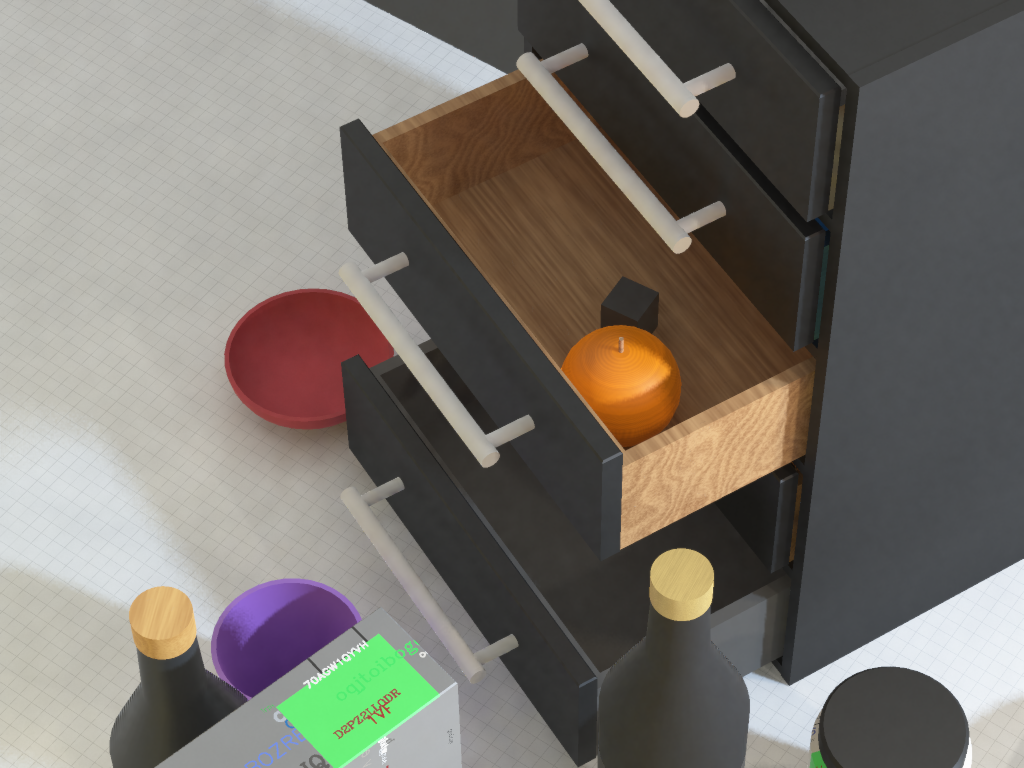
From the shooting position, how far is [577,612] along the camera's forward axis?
1.71 meters

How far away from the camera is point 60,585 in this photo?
1.74 m

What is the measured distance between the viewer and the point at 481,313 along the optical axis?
149.2cm

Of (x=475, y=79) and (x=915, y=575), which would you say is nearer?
(x=915, y=575)

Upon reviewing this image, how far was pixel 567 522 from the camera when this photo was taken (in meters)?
1.75

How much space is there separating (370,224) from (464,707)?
11.51 inches

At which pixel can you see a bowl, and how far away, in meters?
(300, 355), 1.838 meters

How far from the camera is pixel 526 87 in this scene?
1.61m

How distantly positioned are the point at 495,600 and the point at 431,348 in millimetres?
177

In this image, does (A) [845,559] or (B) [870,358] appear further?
(A) [845,559]

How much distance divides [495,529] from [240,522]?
0.511ft

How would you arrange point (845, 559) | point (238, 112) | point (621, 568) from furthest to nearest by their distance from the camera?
point (238, 112), point (621, 568), point (845, 559)

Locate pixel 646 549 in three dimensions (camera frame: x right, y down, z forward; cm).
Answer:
(8.0, 9.8, 173.5)

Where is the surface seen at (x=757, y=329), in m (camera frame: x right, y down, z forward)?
(0.133, -0.030, 1.585)

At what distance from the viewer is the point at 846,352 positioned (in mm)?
1453

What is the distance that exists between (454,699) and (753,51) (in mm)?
331

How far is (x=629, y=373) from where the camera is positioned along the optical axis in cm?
149.5

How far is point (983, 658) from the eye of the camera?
1.70 m
